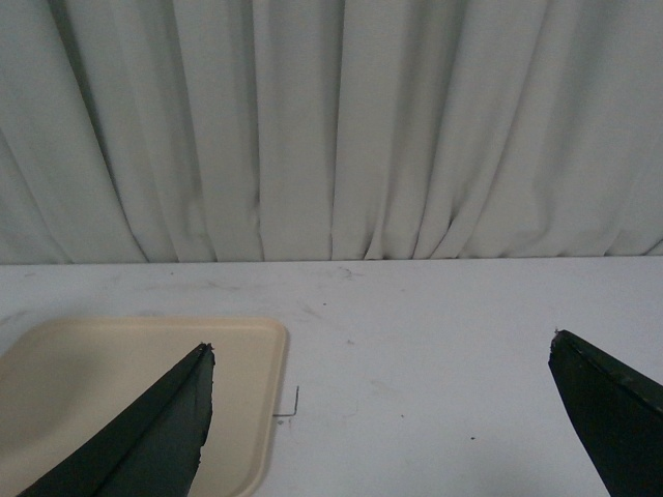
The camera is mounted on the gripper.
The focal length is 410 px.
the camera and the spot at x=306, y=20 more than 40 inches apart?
no

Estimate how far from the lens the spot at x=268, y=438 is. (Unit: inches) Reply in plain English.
The camera sees the spot at x=268, y=438 at a depth of 14 inches.

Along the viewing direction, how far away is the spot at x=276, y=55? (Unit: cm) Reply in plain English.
The spot at x=276, y=55 sits 44 centimetres from the camera.

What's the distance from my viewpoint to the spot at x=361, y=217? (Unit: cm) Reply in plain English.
Relative to the camera, the spot at x=361, y=217 sits at a depth of 57 centimetres.

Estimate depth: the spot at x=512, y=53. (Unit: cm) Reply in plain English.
The z-distance from the camera to the spot at x=512, y=53 is 44 centimetres.

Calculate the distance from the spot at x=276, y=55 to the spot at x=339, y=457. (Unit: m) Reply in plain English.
A straight line from the spot at x=276, y=55 to the spot at x=339, y=457 would be 0.40 metres long.

